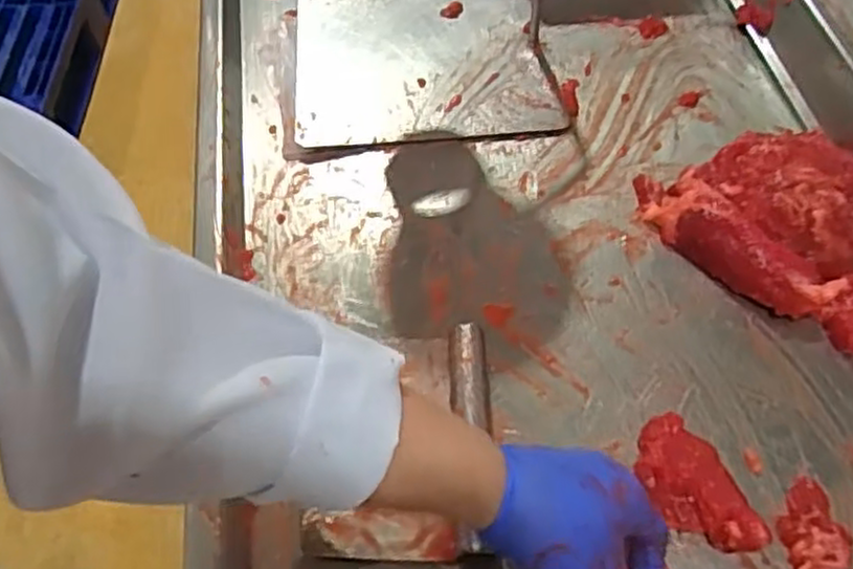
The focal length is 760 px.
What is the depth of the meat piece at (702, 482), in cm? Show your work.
Edges: (651, 418), (742, 554)
Real size ≈ 10.2 cm
Size in the image = √((742 − 651)² + (554 − 418)²) = 164 px
Distance = focal length × real size / size in the image = 760 × 10.2 / 164 = 47.3 cm
